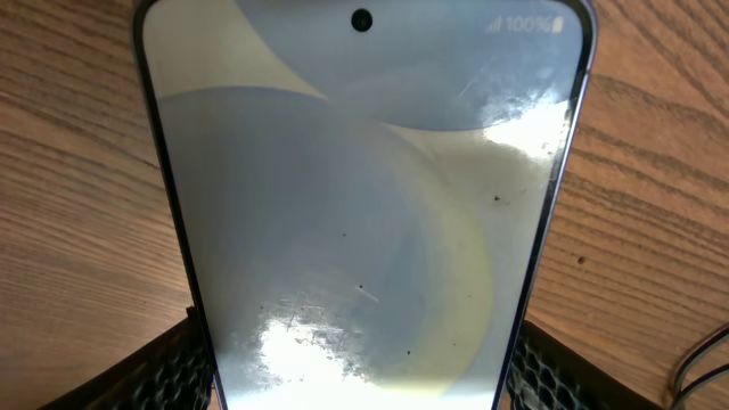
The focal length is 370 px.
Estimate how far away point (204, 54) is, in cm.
6.1
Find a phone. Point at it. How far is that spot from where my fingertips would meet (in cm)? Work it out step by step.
Where the fingertips would meet: at (361, 336), depth ~ 9.5 cm
Phone: at (362, 120), depth ~ 6.4 cm
Forward = object depth - fingertip depth = 6.4 - 9.5 = -3.1 cm
Right of the fingertips ~ 0.0 cm
Down from the fingertips ~ -4.8 cm
Distance = sqrt(forward**2 + right**2 + down**2) = sqrt((-3.1)**2 + 0.0**2 + (-4.8)**2) = 5.7 cm
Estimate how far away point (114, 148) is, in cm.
13.2
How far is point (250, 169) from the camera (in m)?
0.068
